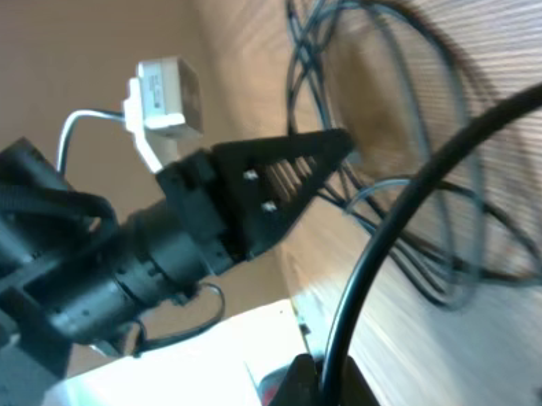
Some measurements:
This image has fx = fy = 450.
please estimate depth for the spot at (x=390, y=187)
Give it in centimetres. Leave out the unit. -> 23.1
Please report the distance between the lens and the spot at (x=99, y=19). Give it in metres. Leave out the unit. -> 0.754
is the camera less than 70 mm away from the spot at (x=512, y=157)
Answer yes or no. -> No
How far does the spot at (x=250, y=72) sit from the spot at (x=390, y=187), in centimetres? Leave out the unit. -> 27.8
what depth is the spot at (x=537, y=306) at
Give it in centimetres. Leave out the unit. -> 14.6
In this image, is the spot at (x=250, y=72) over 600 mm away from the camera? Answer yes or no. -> No
